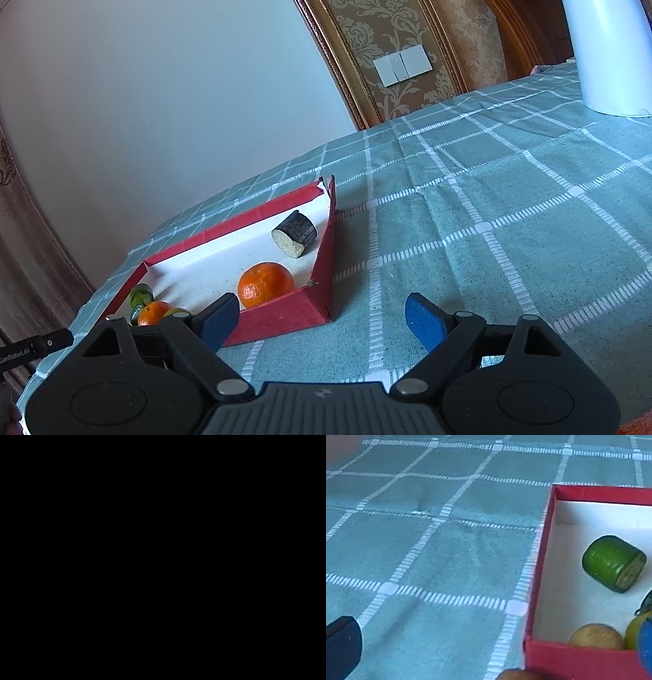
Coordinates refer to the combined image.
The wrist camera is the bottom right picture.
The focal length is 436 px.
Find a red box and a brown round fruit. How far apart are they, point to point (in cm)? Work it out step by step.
Red box: pixel (620, 672), depth ≈ 19.3 cm
Brown round fruit: pixel (595, 637), depth ≈ 20.5 cm
Difference in the image plane ≈ 1.8 cm
Depth difference = 20.5 - 19.3 = 1.2 cm
Distance = √(difference in the image plane² + depth difference²) = √(1.8² + 1.2²) = 2.2 cm
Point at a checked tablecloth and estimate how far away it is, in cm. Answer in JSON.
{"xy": [409, 566], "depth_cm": 32.1}
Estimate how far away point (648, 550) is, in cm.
32.2
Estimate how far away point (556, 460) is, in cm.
53.0
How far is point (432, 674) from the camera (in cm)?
22.3
